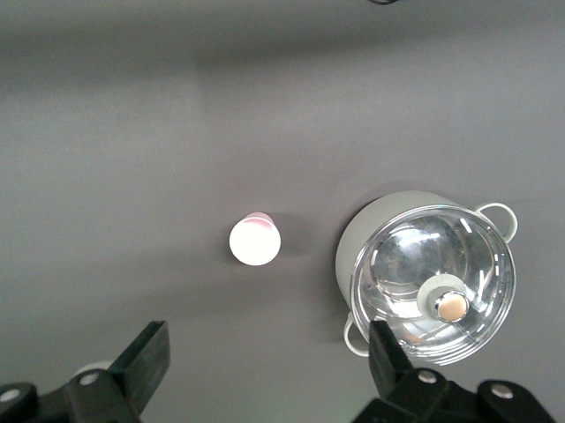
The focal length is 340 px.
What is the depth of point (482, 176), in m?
0.593
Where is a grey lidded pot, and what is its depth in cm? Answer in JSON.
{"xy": [427, 282], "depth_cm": 45.2}
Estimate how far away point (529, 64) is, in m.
0.559
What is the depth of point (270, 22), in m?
0.537
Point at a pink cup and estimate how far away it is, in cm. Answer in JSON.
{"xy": [256, 240], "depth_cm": 52.3}
